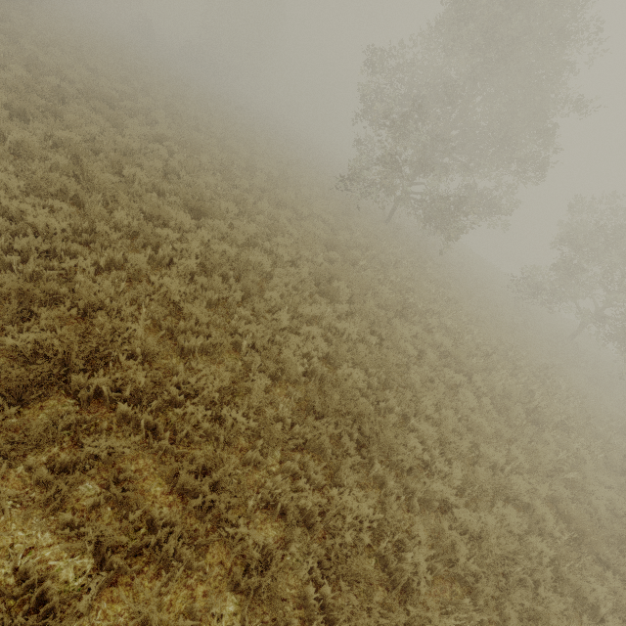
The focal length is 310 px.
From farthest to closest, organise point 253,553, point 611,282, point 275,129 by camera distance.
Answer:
point 275,129
point 611,282
point 253,553

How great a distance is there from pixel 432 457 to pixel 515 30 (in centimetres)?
1857

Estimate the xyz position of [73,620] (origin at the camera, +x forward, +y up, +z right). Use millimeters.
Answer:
(2514, -2470, -1921)

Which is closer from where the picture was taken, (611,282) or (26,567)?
(26,567)

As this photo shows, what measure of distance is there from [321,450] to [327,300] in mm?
4469

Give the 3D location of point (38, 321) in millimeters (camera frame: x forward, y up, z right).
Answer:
(4000, -106, -3506)

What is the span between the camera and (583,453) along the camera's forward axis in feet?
28.2

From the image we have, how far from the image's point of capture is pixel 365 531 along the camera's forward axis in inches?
168

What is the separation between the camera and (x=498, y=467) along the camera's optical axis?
6754mm

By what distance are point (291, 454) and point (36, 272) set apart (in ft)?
16.3

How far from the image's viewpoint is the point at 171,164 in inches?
428

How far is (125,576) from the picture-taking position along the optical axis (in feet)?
9.81

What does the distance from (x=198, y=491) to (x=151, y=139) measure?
44.0 feet

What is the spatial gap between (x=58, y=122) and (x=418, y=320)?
12.1 m

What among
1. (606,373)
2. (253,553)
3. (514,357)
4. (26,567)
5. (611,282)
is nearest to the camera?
(26,567)

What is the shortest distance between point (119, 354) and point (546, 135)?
20734 mm

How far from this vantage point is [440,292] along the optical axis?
48.5 feet

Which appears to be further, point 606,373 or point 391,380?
point 606,373

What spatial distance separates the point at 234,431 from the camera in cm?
451

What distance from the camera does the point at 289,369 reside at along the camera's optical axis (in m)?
5.62

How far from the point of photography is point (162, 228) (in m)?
7.75

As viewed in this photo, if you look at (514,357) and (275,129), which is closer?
(514,357)
